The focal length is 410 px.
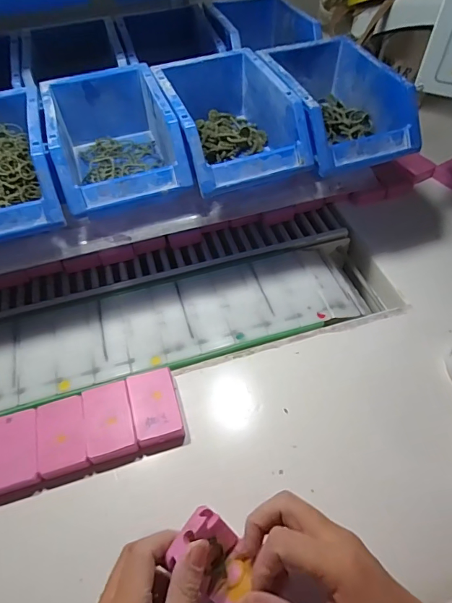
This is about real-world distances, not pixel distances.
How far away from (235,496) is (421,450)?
0.178m

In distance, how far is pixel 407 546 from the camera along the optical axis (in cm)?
34.2

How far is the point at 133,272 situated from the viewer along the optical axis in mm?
531

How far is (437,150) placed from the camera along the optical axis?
761 millimetres

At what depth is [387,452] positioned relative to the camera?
0.386m

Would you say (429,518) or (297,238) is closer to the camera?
(429,518)

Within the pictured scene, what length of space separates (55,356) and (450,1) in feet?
1.718

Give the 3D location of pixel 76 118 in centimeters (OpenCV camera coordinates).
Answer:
(-17.8, -21.8, 49.3)

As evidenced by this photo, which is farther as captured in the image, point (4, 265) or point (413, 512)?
point (4, 265)

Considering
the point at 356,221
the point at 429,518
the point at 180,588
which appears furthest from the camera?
the point at 356,221

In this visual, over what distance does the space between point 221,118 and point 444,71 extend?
250 millimetres

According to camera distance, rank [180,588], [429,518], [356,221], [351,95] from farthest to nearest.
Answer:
[356,221]
[351,95]
[429,518]
[180,588]

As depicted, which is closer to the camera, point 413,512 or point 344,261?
point 413,512

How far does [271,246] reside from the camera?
0.551 m

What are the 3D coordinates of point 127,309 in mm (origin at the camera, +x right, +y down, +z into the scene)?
(-116, 9, 488)

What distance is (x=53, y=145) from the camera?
38.1 cm

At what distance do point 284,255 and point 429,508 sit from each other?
12.30 inches

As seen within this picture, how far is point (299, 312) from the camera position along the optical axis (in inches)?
18.58

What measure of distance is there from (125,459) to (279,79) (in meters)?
0.417

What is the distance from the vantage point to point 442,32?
0.405m

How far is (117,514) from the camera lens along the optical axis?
368 millimetres

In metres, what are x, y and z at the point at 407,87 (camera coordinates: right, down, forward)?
(0.192, -0.226, 0.437)

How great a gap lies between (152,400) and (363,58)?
448 mm
